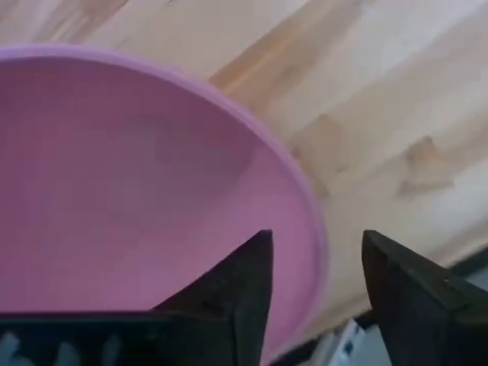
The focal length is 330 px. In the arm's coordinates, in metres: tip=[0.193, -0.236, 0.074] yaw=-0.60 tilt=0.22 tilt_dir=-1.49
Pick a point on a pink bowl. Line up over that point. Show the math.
Pink bowl: at (113, 193)
Spot straight below the gripper: (286, 147)
Error right in the image ≈ -0.089 m
Error up in the image ≈ -0.013 m
Image right, in the arm's axes = (cos(yaw), sin(yaw)) = (cos(-0.60), sin(-0.60)) = (0.825, -0.565)
Image up, in the arm's axes = (-sin(yaw), cos(yaw)) = (0.565, 0.825)
Move = error right × image right + error up × image up = -0.089 × (0.825, -0.565) + (-0.013) × (0.565, 0.825) = (-0.081, 0.040) m
New position = tip + move = (0.193, -0.236) + (-0.081, 0.040) = (0.112, -0.196) m
Distance to move = √((-0.081)² + 0.040²) = 0.090 m
Lined up to begin with (within 0.02 m)? 0.090 ≥ 0.02, so no
